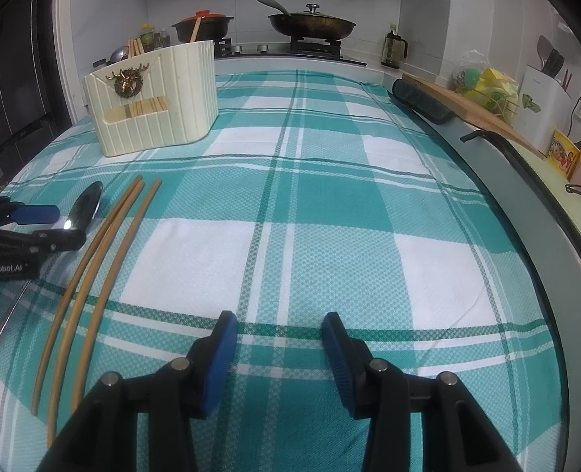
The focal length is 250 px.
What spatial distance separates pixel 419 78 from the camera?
0.68m

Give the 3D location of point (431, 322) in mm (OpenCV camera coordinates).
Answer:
(85, 49, 121)

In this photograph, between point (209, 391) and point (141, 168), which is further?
point (141, 168)

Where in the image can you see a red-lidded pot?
[203,22]

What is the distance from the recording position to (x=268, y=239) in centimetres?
15.9

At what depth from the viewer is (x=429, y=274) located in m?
0.14

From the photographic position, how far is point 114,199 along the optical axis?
0.18 metres

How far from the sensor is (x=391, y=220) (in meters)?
0.18

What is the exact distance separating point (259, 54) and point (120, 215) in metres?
0.71

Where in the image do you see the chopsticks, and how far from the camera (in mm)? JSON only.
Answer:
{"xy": [96, 265], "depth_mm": 132}

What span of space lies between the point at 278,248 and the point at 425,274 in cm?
10.0

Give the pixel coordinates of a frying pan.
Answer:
[311,22]

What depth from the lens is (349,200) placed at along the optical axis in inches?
7.56

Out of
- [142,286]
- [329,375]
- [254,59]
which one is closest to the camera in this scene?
[329,375]

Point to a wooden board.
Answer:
[473, 106]

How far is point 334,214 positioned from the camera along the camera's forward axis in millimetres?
179

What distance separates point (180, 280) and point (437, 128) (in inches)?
16.23

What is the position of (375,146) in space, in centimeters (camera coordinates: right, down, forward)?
(10.4, -10.9, 27.0)

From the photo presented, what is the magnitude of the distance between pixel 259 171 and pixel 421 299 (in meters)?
0.17

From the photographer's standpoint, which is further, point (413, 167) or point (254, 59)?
point (254, 59)

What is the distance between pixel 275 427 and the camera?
0.272 feet
